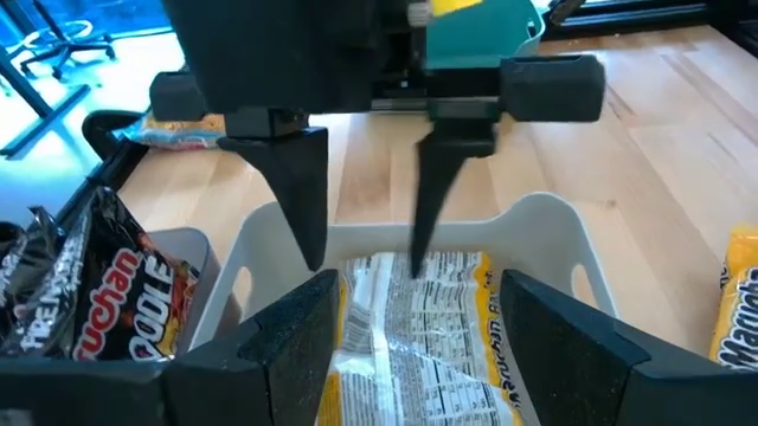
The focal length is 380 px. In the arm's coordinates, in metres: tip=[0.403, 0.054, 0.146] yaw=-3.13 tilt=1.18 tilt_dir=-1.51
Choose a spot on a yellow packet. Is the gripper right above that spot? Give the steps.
Yellow packet: pixel (732, 353)
Spot straight below the gripper: below the picture
Error right in the picture ≈ 0.160 m
Error up in the picture ≈ 0.030 m
Picture right, in the arm's axes = (cos(yaw), sin(yaw)) = (cos(-3.13), sin(-3.13)) = (-1.000, -0.012)
Picture up, in the arm's axes = (-sin(yaw), cos(yaw)) = (0.012, -1.000)
Move = error right · picture right + error up · picture up = 0.160 · (-1.000, -0.012) + 0.030 · (0.012, -1.000) = (-0.160, -0.032) m
Goal = tip + move = (0.403, 0.054) + (-0.160, -0.032) = (0.243, 0.022) m
Distance to move = √((-0.160)² + (-0.032)²) = 0.163 m
Lined up (within 0.02 m)? 0.163 ≥ 0.02, so no
